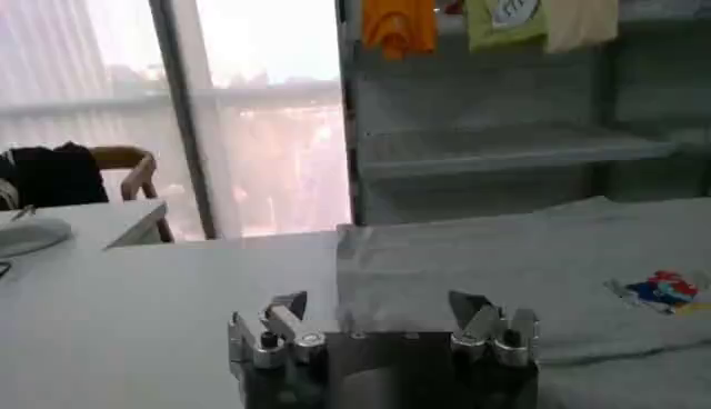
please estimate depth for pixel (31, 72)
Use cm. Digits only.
152.6
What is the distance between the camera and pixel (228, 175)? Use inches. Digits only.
65.2
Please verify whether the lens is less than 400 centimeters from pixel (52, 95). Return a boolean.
true
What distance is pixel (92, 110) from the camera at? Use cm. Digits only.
158.2
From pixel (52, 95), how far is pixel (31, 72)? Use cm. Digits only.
10.6
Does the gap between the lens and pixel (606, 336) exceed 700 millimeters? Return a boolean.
false
